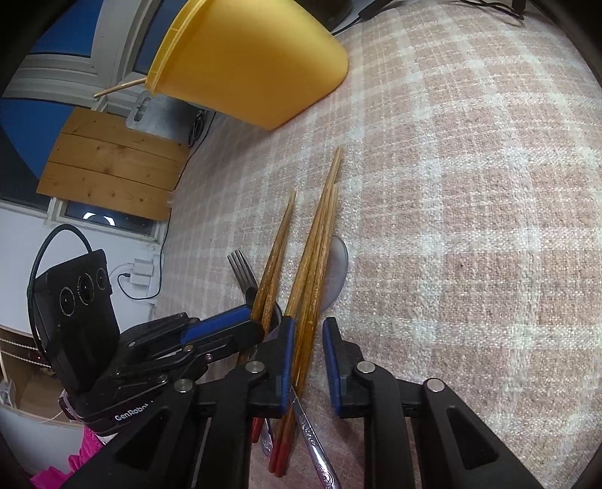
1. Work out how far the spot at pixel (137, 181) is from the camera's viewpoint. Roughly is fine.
48 centimetres
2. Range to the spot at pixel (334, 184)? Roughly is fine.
14 centimetres
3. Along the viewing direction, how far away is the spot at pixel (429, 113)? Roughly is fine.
10 centimetres
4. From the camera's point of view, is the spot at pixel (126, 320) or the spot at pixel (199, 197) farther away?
The spot at pixel (126, 320)
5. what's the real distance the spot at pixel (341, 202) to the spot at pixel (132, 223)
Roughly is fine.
64 centimetres
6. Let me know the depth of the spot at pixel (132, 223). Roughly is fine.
52 centimetres
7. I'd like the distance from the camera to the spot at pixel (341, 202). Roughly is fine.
14 centimetres
